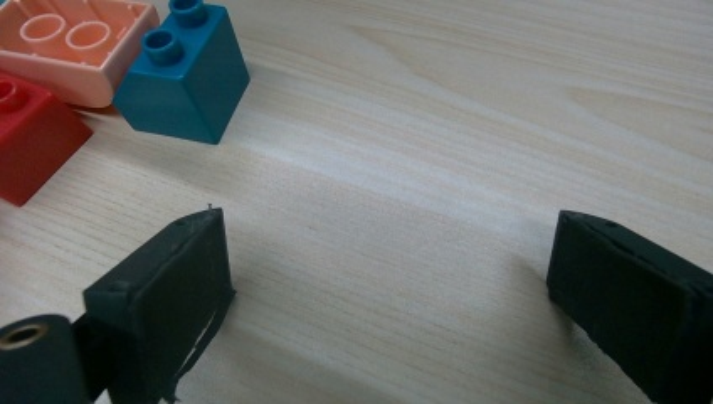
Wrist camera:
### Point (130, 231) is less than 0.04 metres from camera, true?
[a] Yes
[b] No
[b] No

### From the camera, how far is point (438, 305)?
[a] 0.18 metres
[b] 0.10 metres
[b] 0.10 metres

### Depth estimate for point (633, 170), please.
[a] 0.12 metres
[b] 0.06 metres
[a] 0.12 metres

